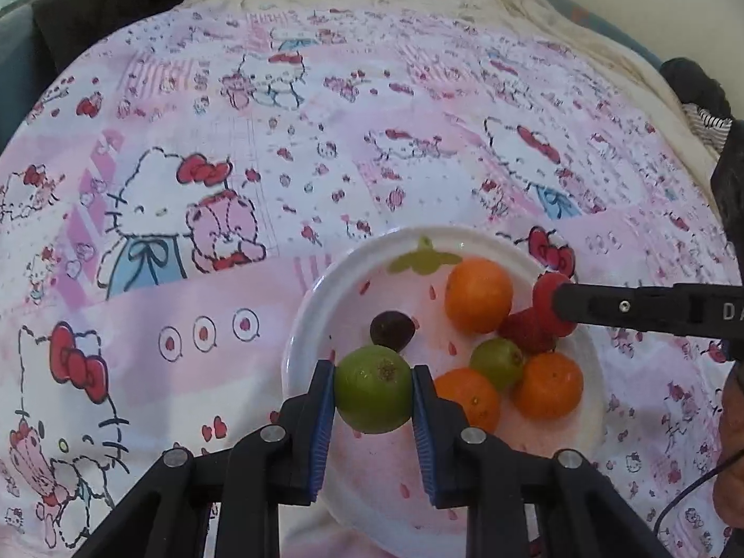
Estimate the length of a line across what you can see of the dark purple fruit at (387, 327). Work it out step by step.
Actual size ~ 2.5 cm
Edges: (371, 322), (413, 336)
Size in the image = sqrt((413 - 371)**2 + (336 - 322)**2) = 44 px
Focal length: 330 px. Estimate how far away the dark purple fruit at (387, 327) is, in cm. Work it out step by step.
Depth = focal length * actual size / size in the image = 330 * 2.5 / 44 = 18.8 cm
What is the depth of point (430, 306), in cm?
20.2
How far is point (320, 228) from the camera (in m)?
0.195
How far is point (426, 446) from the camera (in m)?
0.079
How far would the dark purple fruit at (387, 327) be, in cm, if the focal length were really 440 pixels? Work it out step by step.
Depth = focal length * actual size / size in the image = 440 * 2.5 / 44 = 25.0 cm
